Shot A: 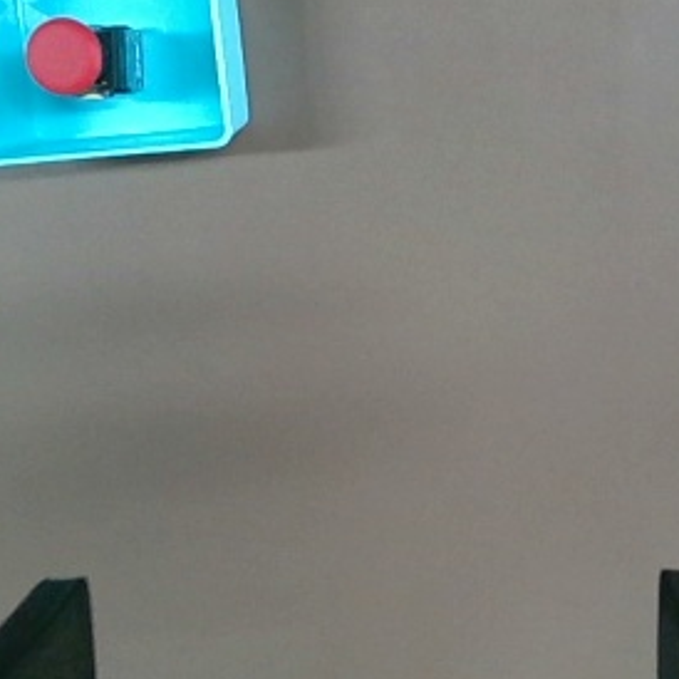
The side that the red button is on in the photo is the left.
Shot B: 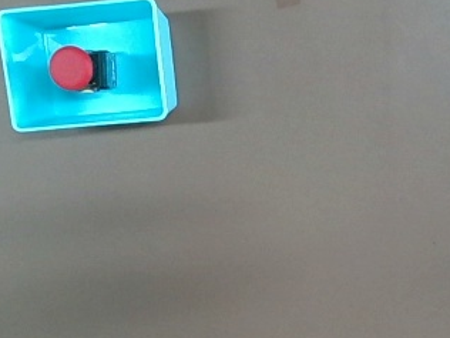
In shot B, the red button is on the left.
